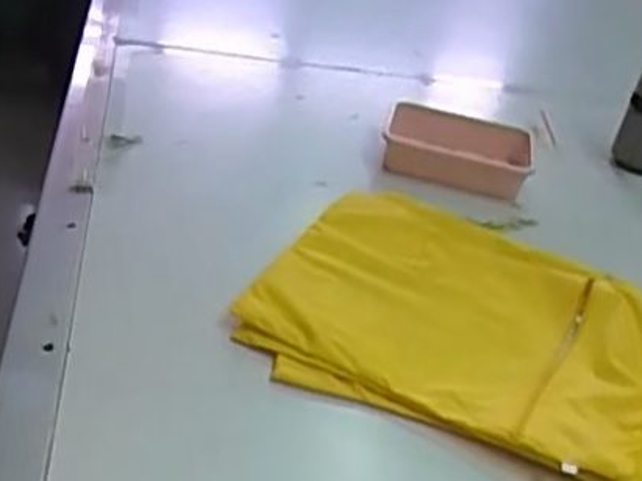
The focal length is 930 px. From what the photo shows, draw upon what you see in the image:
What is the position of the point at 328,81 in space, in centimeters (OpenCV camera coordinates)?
(1.0, -23.6, 139.9)

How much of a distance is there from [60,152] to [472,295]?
465mm

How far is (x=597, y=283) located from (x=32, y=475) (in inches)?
22.05

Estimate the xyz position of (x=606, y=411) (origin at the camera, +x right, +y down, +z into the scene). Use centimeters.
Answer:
(22.5, 13.7, 77.9)

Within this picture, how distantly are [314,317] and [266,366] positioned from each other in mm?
62

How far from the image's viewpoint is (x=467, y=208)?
107.5cm

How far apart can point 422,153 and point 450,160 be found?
3.3cm

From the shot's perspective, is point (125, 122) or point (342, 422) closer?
point (342, 422)

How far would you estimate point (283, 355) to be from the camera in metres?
0.76

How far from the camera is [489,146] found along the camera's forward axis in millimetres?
1162

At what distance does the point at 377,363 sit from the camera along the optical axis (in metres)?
0.77

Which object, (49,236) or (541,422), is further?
(49,236)

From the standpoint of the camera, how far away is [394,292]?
86.3cm

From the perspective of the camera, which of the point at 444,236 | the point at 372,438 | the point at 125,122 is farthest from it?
the point at 125,122

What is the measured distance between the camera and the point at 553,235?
1087mm

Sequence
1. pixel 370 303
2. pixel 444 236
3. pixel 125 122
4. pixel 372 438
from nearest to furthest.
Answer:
pixel 372 438 → pixel 370 303 → pixel 444 236 → pixel 125 122

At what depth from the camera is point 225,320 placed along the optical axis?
0.79m

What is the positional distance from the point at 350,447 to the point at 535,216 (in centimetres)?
49.1

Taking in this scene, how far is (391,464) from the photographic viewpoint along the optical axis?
679 millimetres

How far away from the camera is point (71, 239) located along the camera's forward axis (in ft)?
2.87

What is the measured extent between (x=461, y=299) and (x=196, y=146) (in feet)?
1.32

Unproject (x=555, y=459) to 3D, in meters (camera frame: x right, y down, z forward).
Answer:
(0.166, 0.158, 0.696)

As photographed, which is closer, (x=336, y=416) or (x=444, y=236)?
(x=336, y=416)
